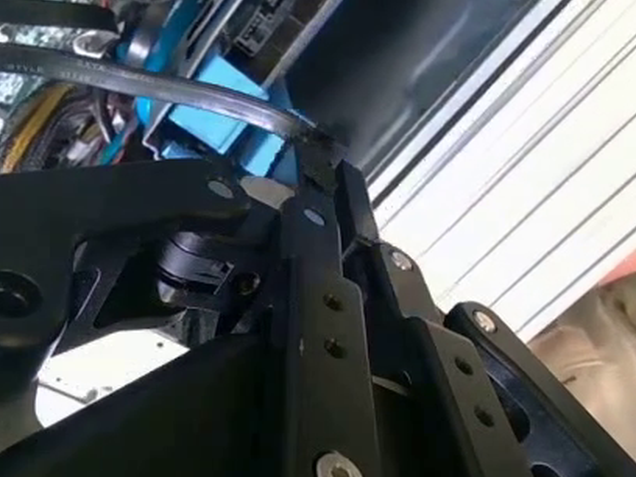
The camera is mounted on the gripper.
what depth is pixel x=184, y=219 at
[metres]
0.099m
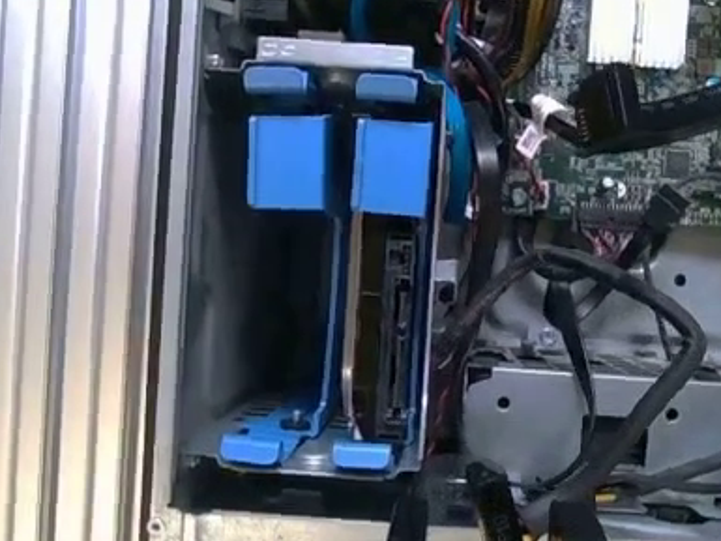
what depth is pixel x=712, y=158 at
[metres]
0.327m
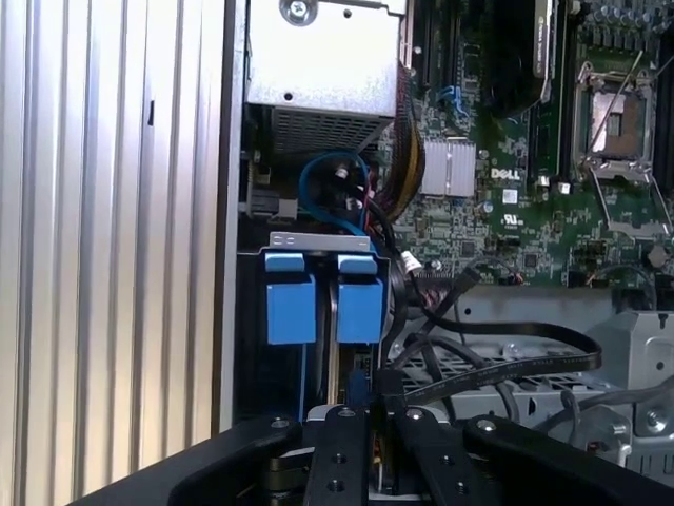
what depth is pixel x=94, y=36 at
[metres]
0.302m
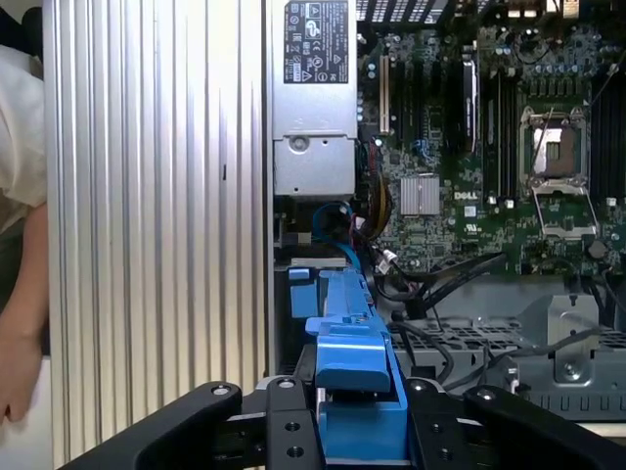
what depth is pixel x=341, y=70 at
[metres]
0.294m
